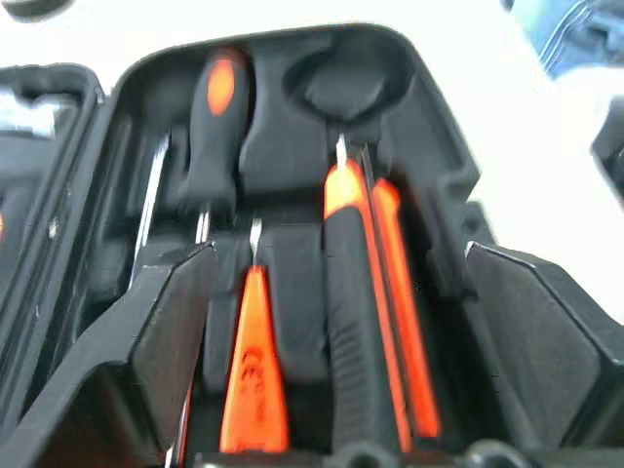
Find the real distance, not the image one, between the knife at (367, 293) and the spot at pixel (387, 179). [cm] Leave out the unit.
5.3
From the camera, how far is the spot at pixel (573, 255)? [cm] Leave out the unit.
14.7
depth from camera for the knife at (367, 293)
[cm] Leave out the unit.
11.4
Measure the straight-line distance from the small screwdriver at (251, 381) to the spot at pixel (140, 155). [cm] Leave out the unit.
11.6
Tell me how far into the scene the small screwdriver at (251, 381) sits, measured from the camera. [cm] Leave out the unit.
11.2
I want to know how far the spot at pixel (204, 43) is from the spot at pixel (451, 194). [cm] Leave out the unit.
14.7
In terms of depth, which comes first from the camera: the spot at pixel (387, 179) or the spot at pixel (539, 97)?
spot at pixel (387, 179)
How much distance lies between the spot at pixel (539, 97) and the spot at pixel (558, 183), point to point? [cm] Leave out the unit.
5.5
